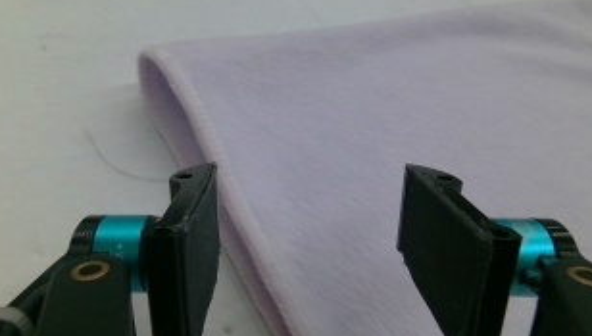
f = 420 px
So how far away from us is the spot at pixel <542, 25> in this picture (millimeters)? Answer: 309 mm
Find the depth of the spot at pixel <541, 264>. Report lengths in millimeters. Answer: 76 mm
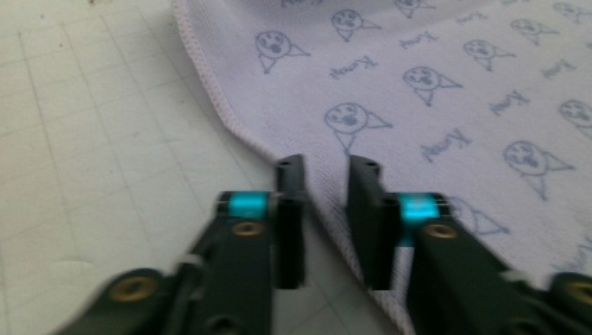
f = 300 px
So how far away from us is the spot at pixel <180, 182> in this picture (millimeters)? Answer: 114 mm
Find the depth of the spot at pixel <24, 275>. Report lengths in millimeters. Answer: 91 mm
